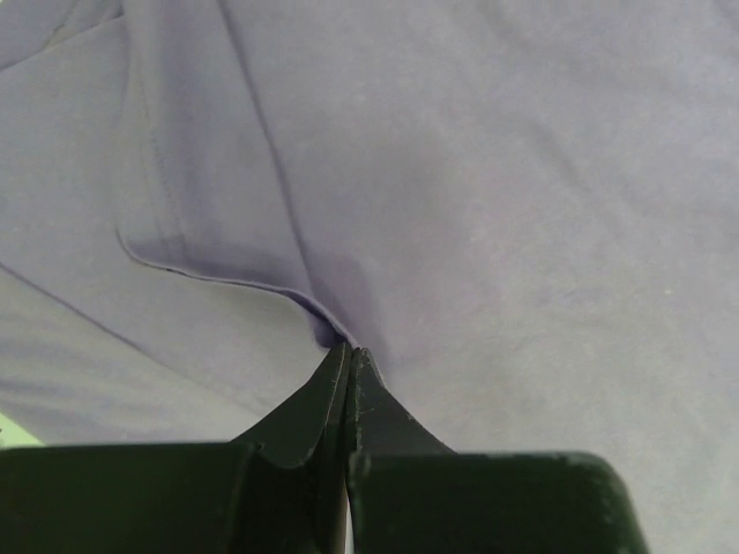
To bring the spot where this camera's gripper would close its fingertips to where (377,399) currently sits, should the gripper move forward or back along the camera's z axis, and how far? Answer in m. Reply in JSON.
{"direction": "back", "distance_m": 0.051}

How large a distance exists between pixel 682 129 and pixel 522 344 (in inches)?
4.20

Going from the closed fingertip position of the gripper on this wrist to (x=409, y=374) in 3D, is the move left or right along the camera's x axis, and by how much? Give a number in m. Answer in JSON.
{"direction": "right", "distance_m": 0.023}

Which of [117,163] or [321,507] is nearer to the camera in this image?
[321,507]

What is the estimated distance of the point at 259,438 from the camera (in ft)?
0.249

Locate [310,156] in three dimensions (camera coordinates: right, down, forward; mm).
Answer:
(-25, -47, 170)

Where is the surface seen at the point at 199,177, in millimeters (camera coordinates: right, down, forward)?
(-68, -40, 171)

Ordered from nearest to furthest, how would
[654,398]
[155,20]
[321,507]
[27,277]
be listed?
[321,507], [155,20], [27,277], [654,398]

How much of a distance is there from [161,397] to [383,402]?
5.93 inches

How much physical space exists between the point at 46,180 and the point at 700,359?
0.957 feet

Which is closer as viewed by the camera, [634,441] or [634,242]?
[634,242]

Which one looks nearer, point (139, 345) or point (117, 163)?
point (117, 163)

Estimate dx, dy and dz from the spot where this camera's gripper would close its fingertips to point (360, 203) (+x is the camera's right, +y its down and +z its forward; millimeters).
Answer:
(2, -55, 29)

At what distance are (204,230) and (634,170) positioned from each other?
0.173m

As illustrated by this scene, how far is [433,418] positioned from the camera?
216mm

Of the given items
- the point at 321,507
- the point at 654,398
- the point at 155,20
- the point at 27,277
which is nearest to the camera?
the point at 321,507

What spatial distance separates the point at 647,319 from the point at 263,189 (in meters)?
0.176

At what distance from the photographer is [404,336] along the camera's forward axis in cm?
19.9

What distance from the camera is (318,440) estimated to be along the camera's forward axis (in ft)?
0.247

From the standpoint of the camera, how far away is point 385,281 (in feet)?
0.622

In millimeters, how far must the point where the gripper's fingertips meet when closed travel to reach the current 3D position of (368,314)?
48

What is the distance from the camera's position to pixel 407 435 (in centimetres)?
7.8

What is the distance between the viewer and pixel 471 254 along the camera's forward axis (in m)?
0.187

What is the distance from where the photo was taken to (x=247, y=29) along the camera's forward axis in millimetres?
154

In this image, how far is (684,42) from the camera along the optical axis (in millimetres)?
161

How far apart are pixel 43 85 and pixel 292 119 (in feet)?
0.287

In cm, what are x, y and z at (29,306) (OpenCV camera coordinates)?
(-14.6, 1.1, 18.7)
